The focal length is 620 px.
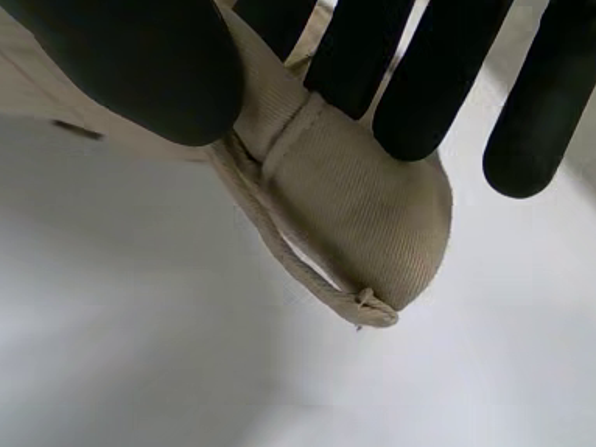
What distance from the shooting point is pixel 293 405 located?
0.980ft

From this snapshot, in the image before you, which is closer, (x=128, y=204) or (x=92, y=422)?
(x=92, y=422)

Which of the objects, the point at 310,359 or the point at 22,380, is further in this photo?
the point at 310,359

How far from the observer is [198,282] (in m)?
0.305

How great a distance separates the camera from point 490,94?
2.182 ft

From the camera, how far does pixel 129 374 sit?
267 mm

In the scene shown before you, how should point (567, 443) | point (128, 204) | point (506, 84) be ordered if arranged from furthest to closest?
point (506, 84) → point (567, 443) → point (128, 204)

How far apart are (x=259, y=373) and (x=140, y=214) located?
9.6 centimetres

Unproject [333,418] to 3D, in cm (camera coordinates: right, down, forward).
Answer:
(1.8, 9.5, 30.7)

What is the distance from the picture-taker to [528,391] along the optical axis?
1.304 ft

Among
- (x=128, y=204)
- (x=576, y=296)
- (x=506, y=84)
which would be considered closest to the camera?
(x=128, y=204)

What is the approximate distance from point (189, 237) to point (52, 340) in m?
0.083

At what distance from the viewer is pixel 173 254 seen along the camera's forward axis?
30.6cm

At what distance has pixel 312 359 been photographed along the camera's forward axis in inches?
12.51

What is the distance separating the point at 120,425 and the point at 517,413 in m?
0.243

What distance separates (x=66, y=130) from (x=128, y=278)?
82 mm

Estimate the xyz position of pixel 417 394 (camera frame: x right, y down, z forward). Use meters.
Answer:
(0.066, 0.094, 0.343)

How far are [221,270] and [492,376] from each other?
0.190 meters

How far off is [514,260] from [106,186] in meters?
0.320

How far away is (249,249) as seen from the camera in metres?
0.331

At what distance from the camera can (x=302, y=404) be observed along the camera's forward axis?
30.2 centimetres

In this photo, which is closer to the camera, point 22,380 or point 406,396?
point 22,380

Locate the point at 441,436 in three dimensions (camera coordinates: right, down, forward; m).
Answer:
(0.078, 0.115, 0.337)
